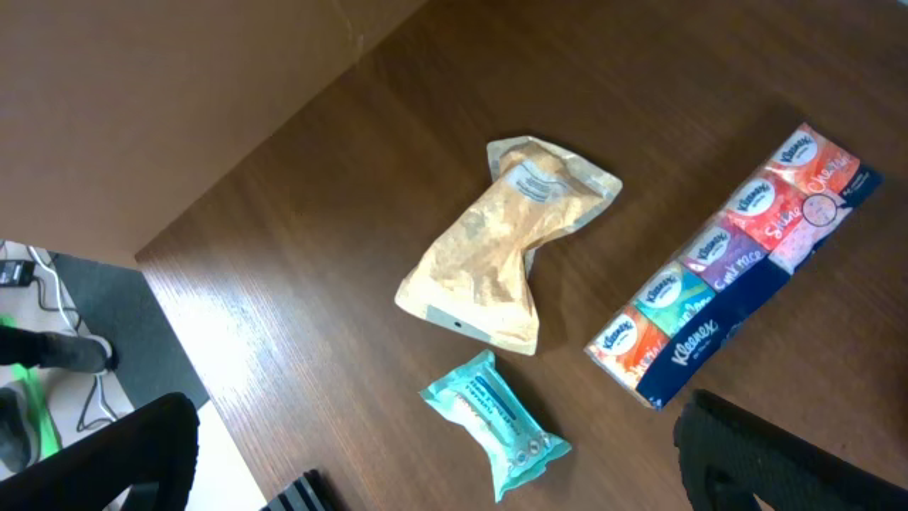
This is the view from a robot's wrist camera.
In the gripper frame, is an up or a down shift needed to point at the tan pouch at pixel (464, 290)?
You'd move down.
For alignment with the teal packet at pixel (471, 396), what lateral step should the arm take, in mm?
About 15 millimetres to the right.
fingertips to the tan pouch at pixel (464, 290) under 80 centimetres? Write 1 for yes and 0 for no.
1
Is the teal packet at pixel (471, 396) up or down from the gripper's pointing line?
You'd move down.
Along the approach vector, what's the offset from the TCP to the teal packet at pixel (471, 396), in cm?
Still 24.1 centimetres.
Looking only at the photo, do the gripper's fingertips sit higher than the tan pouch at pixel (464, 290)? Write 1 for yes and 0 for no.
0.
